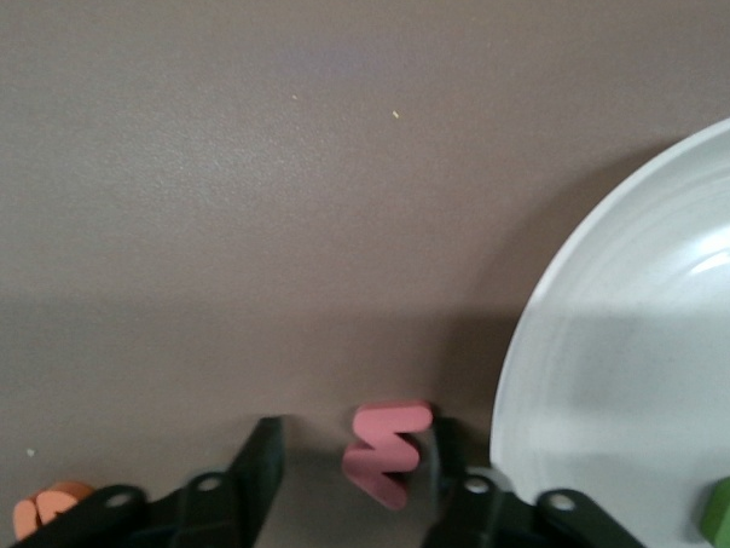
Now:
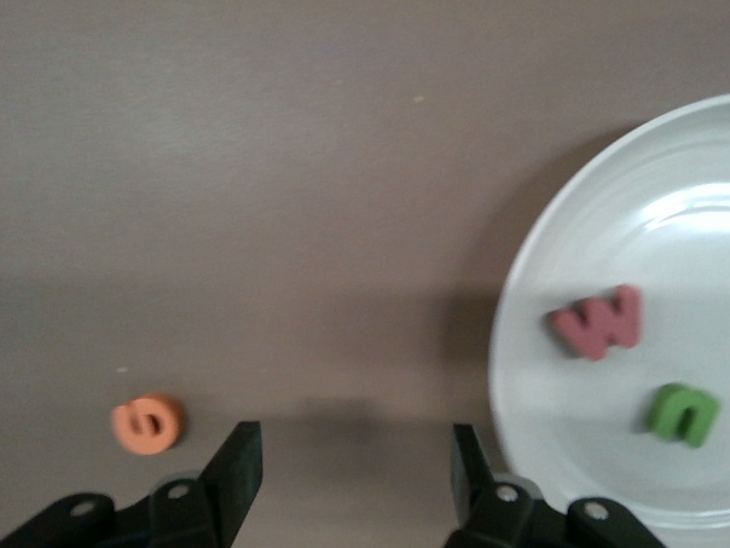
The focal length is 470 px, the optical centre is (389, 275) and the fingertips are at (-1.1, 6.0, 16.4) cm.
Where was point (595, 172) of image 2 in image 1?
[625, 199]
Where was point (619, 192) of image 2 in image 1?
[656, 225]
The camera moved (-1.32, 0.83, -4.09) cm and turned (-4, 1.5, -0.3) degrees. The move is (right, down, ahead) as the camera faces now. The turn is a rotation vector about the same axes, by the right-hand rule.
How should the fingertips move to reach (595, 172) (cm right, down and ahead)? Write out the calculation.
In image 1: (625, 199)
Lens distortion: small
With the camera's turn undone = (625, 199) rotated by (4, -1.5, 0.3) degrees = (613, 167)
Disparity in x = 613 − 595 = 18 px
Pixels from centre = 613 − 389 = 224 px
Depth = (focal length × move right − pixels from centre × move ahead) ÷ disparity = (470 × (-1.32) − 224 × (-4.09)) ÷ 18 = (-620.4 − (-916.16)) ÷ 18 = 295.76 ÷ 18 = 16.4 cm
Right of the camera = (x − centre x) × depth ÷ focal length = (595 − 389) × 16.4 ÷ 470 = 7.2 cm
Down from the camera = (y − centre y) × depth ÷ focal length = (172 − 275) × 16.4 ÷ 470 = -3.6 cm
Offset = (right, down, depth) − fingertips = (7.2, -3.6, 16.4) − (-1.1, 6.0, 16.4) = (8.3, -9.6, 0.0) cm
Would the fingertips close on that exact spot? no
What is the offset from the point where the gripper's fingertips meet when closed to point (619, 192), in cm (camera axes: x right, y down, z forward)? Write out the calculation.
In image 1: (656, 225)
Lens distortion: small
With the camera's turn undone = (656, 225) rotated by (4, -1.5, 0.3) degrees = (643, 194)
Disparity in x = 643 − 619 = 24 px
Pixels from centre = 643 − 389 = 254 px
Depth = (focal length × move right − pixels from centre × move ahead) ÷ disparity = (470 × (-1.32) − 254 × (-4.09)) ÷ 24 = (-620.4 − (-1038.86)) ÷ 24 = 418.46 ÷ 24 = 17.4 cm
Right of the camera = (x − centre x) × depth ÷ focal length = (619 − 389) × 17.4 ÷ 470 = 8.5 cm
Down from the camera = (y − centre y) × depth ÷ focal length = (192 − 275) × 17.4 ÷ 470 = -3.1 cm
Offset = (right, down, depth) − fingertips = (8.5, -3.1, 17.4) − (-1.1, 6.0, 16.4) = (9.6, -9.1, 1.0) cm
Would the fingertips close on that exact spot? no
